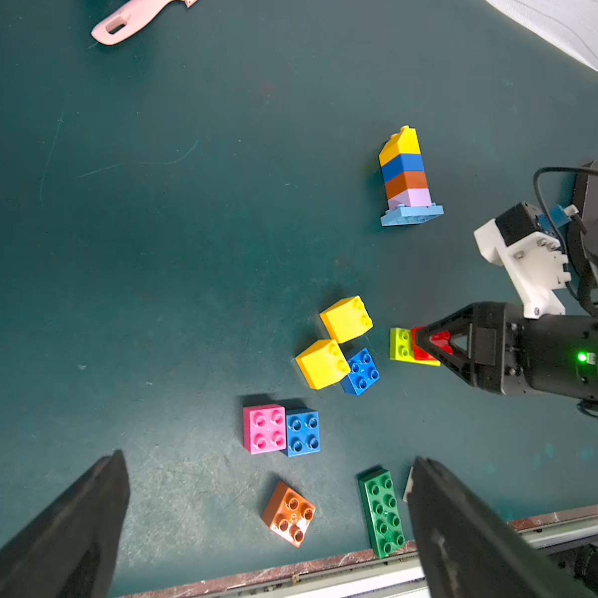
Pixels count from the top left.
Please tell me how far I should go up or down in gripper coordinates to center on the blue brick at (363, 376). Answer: Down: 4.8 in
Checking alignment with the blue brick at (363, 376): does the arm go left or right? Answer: Right
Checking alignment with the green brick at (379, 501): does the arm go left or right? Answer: Right
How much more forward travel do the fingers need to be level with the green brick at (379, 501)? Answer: Roughly 5.3 in
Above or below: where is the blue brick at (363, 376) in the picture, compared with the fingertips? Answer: Above
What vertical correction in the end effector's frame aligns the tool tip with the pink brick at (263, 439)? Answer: Down: 5.3 in
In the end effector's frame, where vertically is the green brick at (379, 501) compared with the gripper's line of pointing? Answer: Down: 8.5 in
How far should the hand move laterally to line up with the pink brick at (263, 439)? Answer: Left: 0.2 in
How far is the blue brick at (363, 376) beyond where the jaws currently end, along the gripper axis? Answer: Roughly 7.2 in
